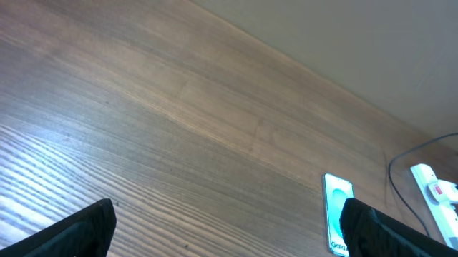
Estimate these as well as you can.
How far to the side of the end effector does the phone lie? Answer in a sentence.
The left-right offset of the phone with respect to the end effector is 8 inches right.
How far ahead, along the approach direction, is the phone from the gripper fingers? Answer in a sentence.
Measured along the approach axis, the fingertips are short of the phone by 11 inches.
